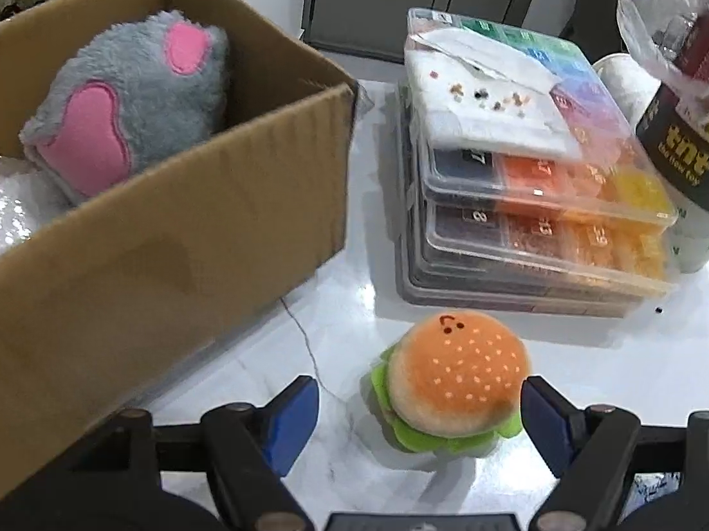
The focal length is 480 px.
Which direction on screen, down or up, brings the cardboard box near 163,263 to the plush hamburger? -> down
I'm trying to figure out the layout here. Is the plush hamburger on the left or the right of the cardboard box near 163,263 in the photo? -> right
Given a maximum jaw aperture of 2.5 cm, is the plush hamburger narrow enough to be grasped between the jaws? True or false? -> False.
